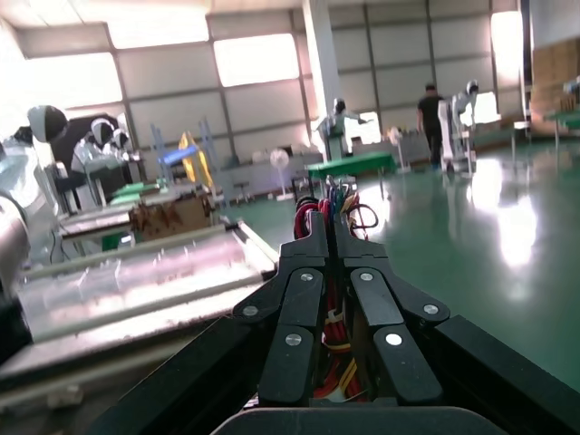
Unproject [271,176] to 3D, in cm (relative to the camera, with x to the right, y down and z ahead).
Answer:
(-37.6, -84.8, 817.8)

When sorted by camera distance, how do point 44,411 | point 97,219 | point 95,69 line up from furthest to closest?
point 95,69
point 97,219
point 44,411

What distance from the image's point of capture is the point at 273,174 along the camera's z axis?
8192mm

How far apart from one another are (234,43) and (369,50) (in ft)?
10.618

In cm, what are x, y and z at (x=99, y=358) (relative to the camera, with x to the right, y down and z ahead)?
(-42.4, 31.3, 88.4)

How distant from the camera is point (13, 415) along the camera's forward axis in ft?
4.427

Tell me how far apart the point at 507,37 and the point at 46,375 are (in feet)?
40.361

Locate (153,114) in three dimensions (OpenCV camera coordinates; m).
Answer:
(-2.795, -2.113, 8.210)

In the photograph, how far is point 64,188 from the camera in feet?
12.301

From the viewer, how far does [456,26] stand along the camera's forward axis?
9946 millimetres

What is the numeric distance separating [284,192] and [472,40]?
6642 millimetres

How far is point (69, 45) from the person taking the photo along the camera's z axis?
7.658 m

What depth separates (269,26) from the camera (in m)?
8.714

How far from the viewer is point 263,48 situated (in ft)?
28.634

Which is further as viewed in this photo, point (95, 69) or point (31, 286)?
point (95, 69)

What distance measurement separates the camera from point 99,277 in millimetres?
1297

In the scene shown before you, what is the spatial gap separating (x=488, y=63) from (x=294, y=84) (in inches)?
213.42

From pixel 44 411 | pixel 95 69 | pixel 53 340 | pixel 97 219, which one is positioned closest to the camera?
pixel 53 340

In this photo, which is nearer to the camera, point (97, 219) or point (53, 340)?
point (53, 340)

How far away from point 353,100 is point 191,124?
3.847 metres

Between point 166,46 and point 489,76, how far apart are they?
8139 mm

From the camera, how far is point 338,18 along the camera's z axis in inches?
360.38

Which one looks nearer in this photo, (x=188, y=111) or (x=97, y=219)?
(x=97, y=219)
